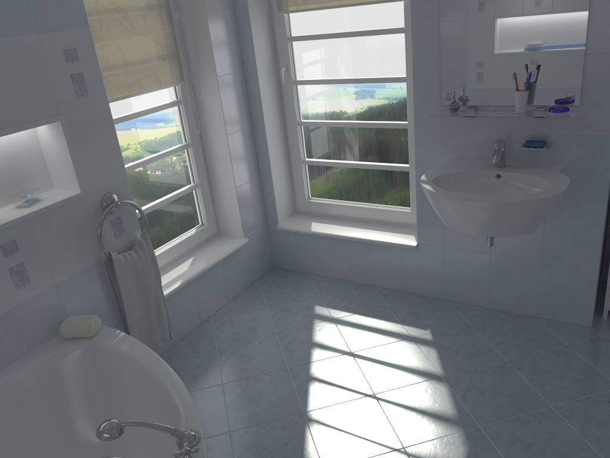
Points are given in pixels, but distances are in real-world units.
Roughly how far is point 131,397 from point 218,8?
2.07m

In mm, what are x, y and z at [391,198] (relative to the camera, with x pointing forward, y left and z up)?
(3237, -527, 188)

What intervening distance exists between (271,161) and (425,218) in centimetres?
105

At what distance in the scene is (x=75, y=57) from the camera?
7.34 ft

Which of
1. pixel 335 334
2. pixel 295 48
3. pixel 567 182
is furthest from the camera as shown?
pixel 295 48

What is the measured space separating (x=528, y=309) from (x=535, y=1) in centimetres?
153

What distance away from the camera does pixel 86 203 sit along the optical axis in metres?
2.37

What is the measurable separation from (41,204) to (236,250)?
1313 mm

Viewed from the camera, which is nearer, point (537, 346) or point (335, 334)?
point (537, 346)

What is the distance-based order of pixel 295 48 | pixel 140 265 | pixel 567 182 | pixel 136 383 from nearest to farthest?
pixel 136 383
pixel 567 182
pixel 140 265
pixel 295 48

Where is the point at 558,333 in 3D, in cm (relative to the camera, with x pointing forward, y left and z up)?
(267, -128, -53)

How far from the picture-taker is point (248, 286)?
348cm

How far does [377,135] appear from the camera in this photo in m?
3.12

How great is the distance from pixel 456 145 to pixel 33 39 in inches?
77.1

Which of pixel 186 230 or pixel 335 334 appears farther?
pixel 186 230

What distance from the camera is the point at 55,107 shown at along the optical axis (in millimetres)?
2186

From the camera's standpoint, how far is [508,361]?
2.52 metres

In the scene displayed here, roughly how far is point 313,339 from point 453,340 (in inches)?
28.8

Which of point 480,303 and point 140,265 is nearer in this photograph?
point 140,265

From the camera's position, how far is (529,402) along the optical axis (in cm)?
226

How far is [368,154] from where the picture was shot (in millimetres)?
3199

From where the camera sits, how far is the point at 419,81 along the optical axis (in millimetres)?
2651

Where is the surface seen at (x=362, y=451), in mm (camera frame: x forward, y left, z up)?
(2116, -230, -889)
